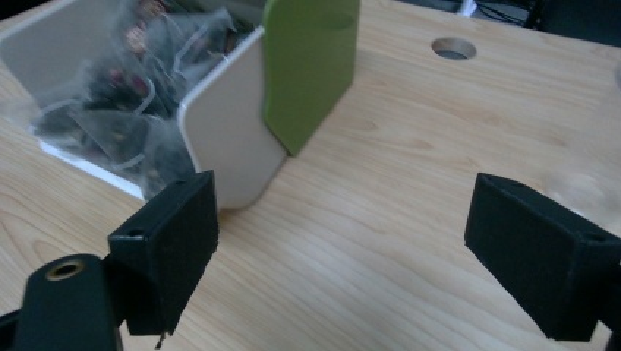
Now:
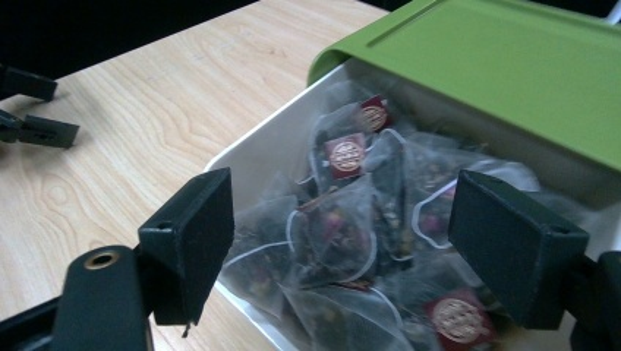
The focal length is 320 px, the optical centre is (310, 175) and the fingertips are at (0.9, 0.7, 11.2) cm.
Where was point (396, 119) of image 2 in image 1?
[174, 10]
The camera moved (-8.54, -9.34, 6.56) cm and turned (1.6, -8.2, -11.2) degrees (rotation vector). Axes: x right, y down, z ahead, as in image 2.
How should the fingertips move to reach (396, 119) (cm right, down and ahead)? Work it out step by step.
Match in image 1: (174, 10)
Lens distortion: small
With the camera's turn undone = (174, 10) rotated by (-1.6, 8.2, 11.2) degrees = (258, 10)
Shift in x = 258 − 396 = -138 px
Pixels from centre = 258 − 310 = -52 px
Depth = (focal length × move right − pixels from centre × move ahead) ÷ shift = (320 × (-8.54) − (-52) × 6.56) ÷ (-138) = (-2732.8 − (-341.12)) ÷ (-138) = -2391.68 ÷ (-138) = 17.3 cm
Right of the camera = (x − centre x) × depth ÷ focal length = (396 − 310) × 17.3 ÷ 320 = 4.6 cm
Down from the camera = (y − centre y) × depth ÷ focal length = (119 − 175) × 17.3 ÷ 320 = -3.0 cm
Offset = (right, down, depth) − fingertips = (4.6, -3.0, 17.3) − (0.9, 0.7, 11.2) = (3.7, -3.7, 6.1) cm
Between the fingers? no
